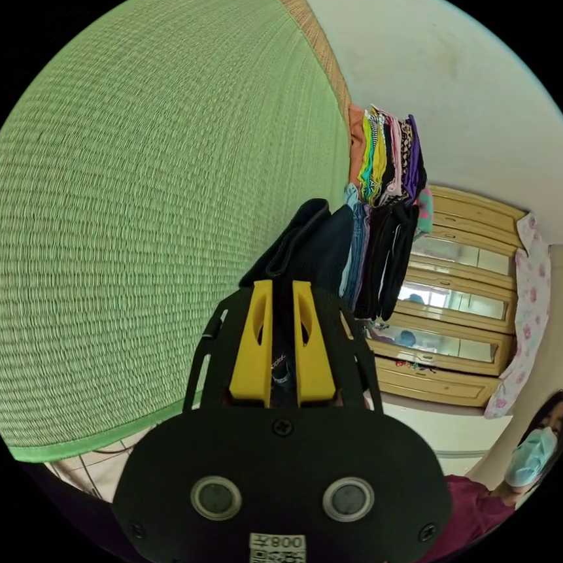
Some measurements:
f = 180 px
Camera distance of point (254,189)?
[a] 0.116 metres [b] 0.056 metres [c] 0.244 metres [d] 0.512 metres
c
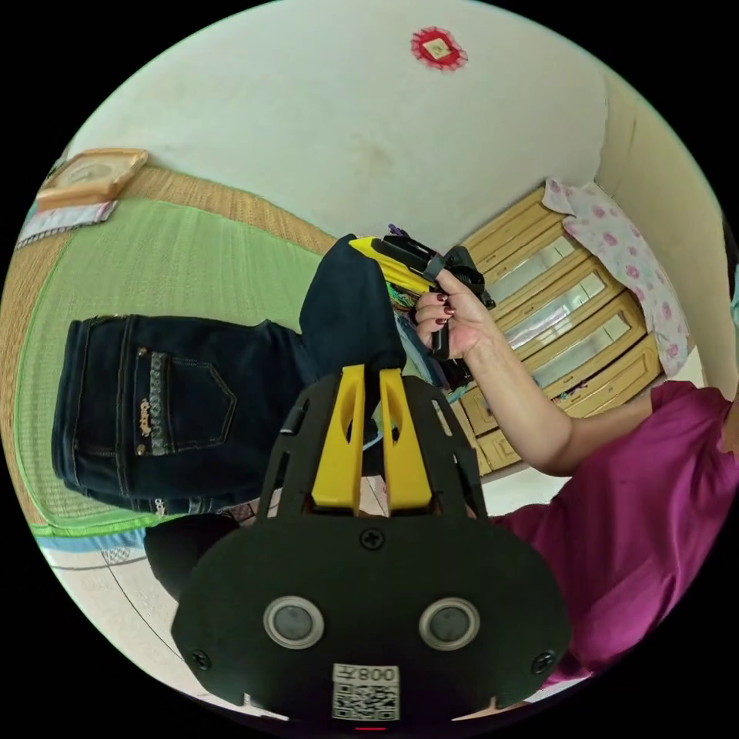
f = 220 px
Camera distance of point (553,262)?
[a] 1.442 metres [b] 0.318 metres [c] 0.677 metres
a
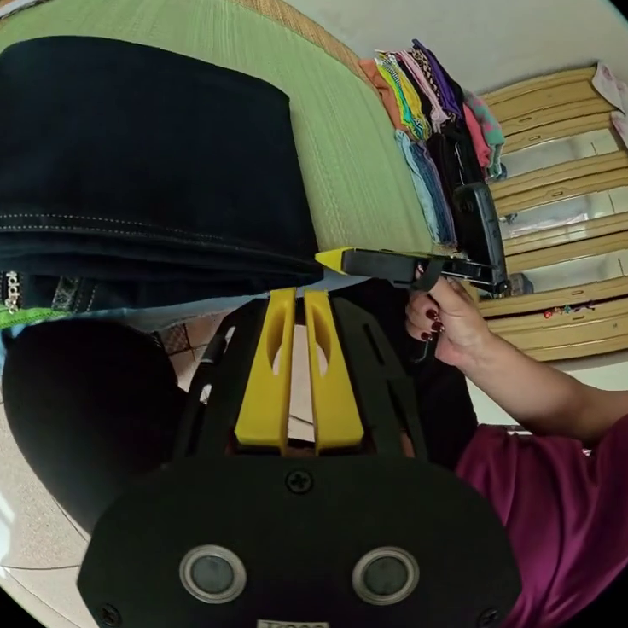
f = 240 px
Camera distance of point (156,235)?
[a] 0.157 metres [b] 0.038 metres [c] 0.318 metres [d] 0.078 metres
a
